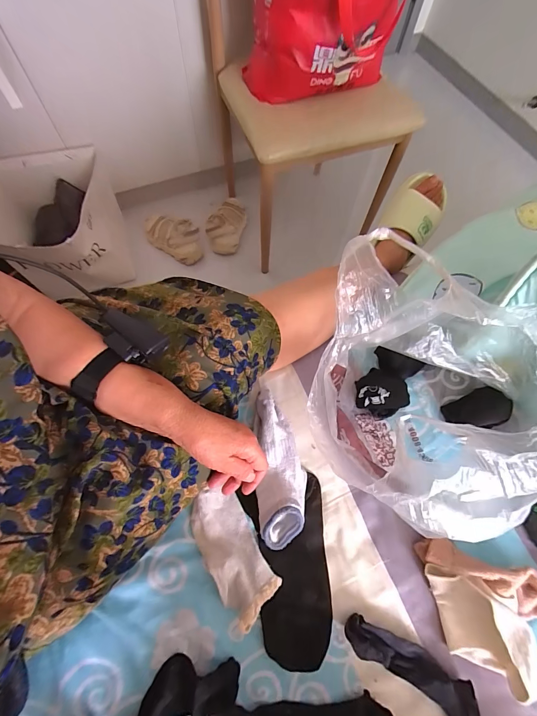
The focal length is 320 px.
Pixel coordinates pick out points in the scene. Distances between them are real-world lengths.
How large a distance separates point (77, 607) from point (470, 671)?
1.404ft

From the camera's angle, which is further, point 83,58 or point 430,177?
point 83,58

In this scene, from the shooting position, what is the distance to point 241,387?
41.7 cm

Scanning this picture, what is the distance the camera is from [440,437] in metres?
0.46

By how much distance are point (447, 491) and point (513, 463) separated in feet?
0.22

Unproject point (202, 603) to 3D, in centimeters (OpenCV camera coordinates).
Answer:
(-7.6, 28.5, 37.3)

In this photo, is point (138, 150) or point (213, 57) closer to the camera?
point (213, 57)

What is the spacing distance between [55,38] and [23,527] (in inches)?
61.48

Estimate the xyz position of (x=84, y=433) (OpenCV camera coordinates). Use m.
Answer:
(-0.177, 0.073, 0.310)

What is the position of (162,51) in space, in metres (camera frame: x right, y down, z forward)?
(-0.300, -0.866, 0.908)

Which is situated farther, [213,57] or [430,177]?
[213,57]

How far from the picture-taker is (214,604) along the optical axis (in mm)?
373

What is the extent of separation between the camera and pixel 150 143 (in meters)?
1.20

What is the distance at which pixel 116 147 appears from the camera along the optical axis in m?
1.27

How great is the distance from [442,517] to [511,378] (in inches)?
9.56

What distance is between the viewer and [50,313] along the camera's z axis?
323 mm

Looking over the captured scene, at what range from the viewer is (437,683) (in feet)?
1.11

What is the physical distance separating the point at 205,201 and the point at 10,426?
1257mm

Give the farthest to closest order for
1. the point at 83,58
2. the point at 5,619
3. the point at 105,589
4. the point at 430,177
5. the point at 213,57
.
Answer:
1. the point at 83,58
2. the point at 213,57
3. the point at 430,177
4. the point at 105,589
5. the point at 5,619

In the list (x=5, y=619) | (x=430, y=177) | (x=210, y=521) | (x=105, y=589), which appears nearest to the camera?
(x=5, y=619)

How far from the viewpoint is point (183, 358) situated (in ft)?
1.26

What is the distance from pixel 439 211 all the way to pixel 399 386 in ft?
1.40

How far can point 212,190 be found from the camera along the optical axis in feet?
4.08
